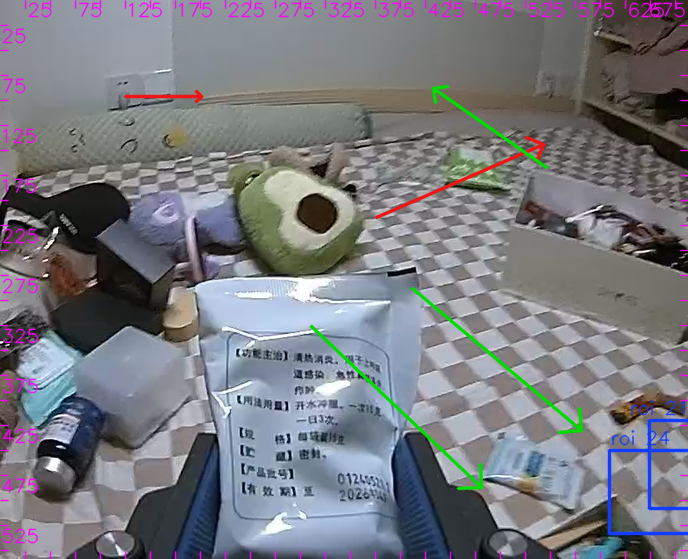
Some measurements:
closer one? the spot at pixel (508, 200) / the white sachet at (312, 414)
the white sachet at (312, 414)
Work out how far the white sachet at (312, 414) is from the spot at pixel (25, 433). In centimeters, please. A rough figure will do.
47 centimeters
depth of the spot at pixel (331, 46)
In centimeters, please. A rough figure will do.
130 centimeters
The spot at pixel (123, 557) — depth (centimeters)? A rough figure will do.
7 centimeters
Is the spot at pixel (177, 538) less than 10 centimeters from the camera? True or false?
true
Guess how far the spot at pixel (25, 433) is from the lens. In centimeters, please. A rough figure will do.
44 centimeters
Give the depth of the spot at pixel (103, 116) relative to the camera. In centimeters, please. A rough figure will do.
109 centimeters
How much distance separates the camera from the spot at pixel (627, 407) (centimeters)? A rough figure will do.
53 centimeters
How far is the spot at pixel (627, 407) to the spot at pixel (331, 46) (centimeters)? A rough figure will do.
116 centimeters
